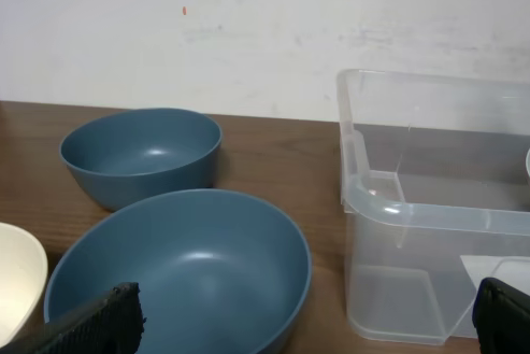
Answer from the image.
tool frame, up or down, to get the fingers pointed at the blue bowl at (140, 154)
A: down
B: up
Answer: A
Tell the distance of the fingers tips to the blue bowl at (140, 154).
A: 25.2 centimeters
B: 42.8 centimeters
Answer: B
